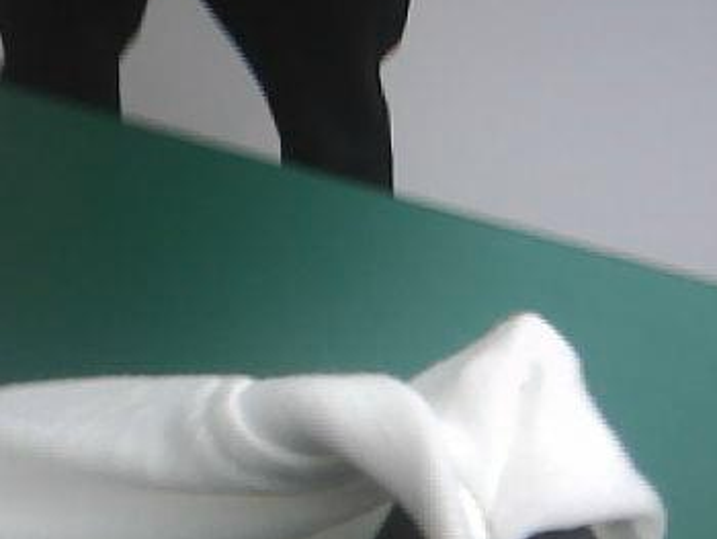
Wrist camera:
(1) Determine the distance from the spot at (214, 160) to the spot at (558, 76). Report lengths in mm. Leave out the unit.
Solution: 1255
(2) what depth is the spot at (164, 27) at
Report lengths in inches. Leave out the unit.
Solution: 72.7
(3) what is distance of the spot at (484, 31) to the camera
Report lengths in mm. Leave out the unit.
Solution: 1918
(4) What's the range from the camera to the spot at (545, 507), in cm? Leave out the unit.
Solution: 10.6
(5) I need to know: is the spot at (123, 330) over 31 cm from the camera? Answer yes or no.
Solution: yes
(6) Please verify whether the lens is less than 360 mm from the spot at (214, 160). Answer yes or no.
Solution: no
